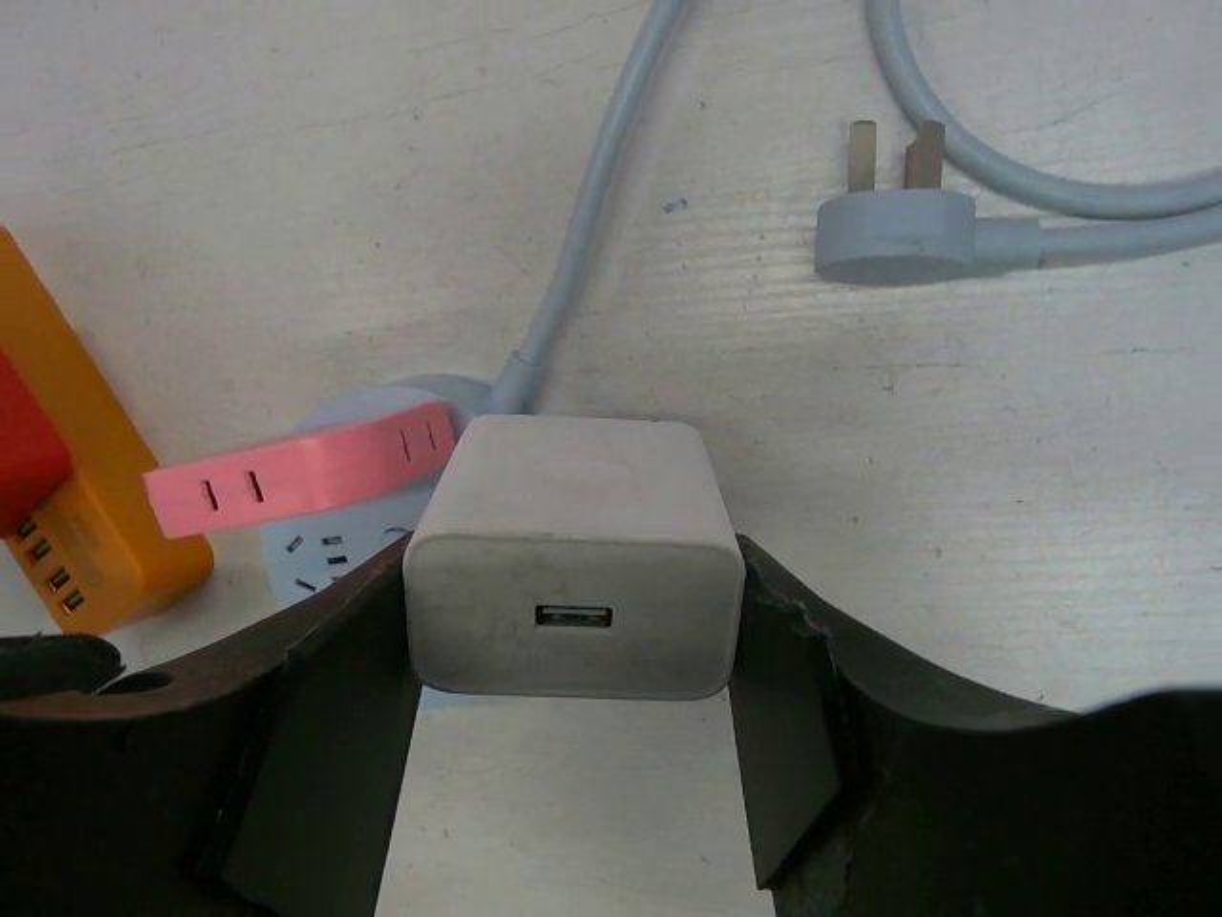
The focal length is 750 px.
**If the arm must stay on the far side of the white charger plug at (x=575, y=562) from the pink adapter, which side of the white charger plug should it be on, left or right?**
Right.

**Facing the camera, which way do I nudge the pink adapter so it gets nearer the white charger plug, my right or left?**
Left.

